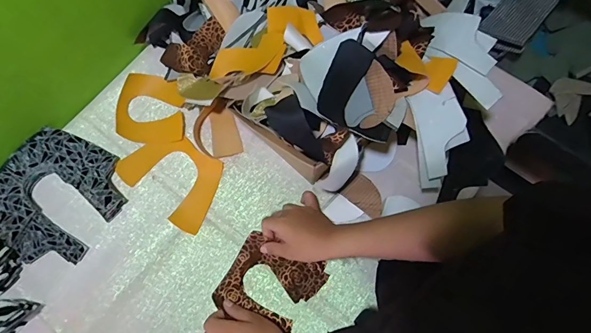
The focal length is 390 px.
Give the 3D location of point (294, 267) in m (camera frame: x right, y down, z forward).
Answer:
(-0.002, 0.149, 0.572)

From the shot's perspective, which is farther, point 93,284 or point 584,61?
point 584,61

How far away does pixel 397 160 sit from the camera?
637 mm

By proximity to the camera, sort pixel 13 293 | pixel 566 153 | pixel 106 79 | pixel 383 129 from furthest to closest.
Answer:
1. pixel 566 153
2. pixel 106 79
3. pixel 13 293
4. pixel 383 129

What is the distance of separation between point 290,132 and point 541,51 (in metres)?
0.664

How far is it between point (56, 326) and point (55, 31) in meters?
0.427

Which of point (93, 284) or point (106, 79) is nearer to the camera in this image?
point (93, 284)

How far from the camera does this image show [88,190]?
1.961 ft

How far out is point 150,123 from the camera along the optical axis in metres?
0.665

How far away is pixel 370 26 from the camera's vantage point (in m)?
0.529

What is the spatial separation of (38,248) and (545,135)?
3.050 feet

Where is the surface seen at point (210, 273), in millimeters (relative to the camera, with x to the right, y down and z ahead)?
(-130, 163, 590)

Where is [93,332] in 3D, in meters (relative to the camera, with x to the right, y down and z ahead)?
(-0.297, 0.243, 0.567)

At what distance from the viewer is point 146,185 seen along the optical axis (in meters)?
0.632

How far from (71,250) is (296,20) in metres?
0.485

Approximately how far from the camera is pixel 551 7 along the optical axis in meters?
0.797

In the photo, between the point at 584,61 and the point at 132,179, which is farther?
the point at 584,61

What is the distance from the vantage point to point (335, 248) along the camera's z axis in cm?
51.2

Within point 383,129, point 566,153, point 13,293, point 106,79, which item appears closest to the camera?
point 383,129

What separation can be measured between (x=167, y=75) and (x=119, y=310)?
1.287ft

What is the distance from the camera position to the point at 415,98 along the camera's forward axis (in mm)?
539

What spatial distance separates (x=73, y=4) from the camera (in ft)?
1.772

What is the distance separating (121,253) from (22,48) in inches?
12.59
